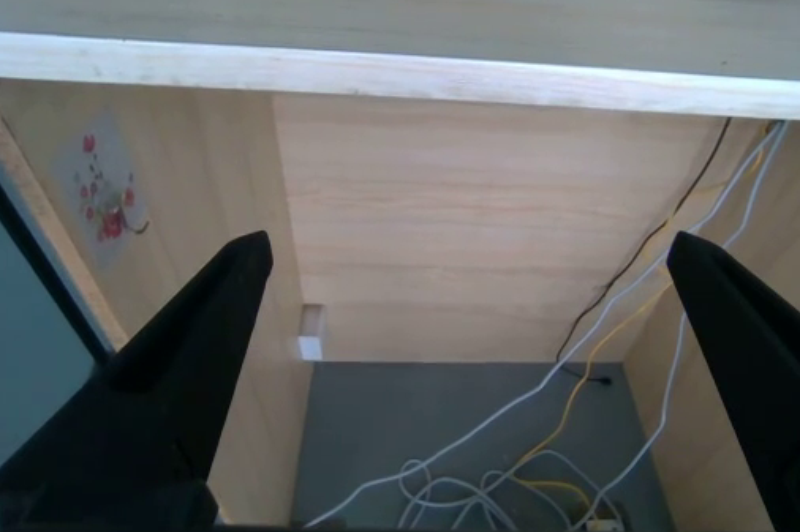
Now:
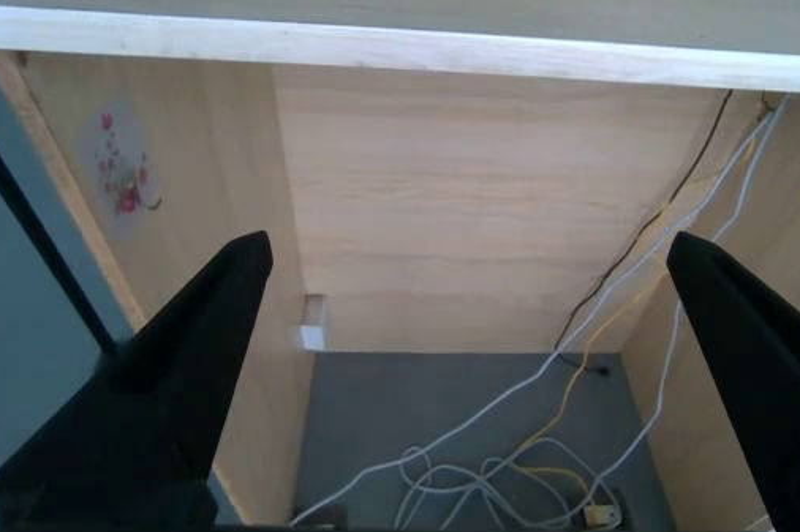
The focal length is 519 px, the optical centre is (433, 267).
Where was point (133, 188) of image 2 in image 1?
[118, 212]
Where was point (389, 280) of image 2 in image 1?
[389, 290]
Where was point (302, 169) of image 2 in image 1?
[300, 179]
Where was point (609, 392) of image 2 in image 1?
[611, 402]
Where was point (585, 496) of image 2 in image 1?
[588, 510]
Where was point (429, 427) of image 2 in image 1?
[428, 438]
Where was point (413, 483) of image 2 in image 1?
[412, 497]
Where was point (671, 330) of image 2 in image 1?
[675, 342]
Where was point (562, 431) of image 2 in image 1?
[563, 444]
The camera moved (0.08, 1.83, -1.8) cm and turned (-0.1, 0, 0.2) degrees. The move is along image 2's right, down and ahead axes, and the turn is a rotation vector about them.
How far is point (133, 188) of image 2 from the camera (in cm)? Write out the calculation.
In image 1: (118, 212)
Lens distortion: small
Corrected for the turn = (118, 212) rotated by (0.1, 0, -0.2) degrees = (118, 212)
Parallax in y = 212 − 188 = 24 px
Pixels from centre = 212 − 267 = -55 px
Depth = (focal length × move down − pixels from centre × move ahead) / parallax = (519 × 1.83 − (-55) × (-1.8)) / 24 = (949.77 − 99) / 24 = 850.77 / 24 = 35.4 cm
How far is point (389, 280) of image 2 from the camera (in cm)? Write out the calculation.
In image 1: (389, 290)
Lens distortion: small
Corrected for the turn = (389, 290) rotated by (0.1, 0, -0.2) degrees = (389, 289)
Parallax in y = 289 − 280 = 9 px, too small to triangulate
Depth ≈ 110.9 cm
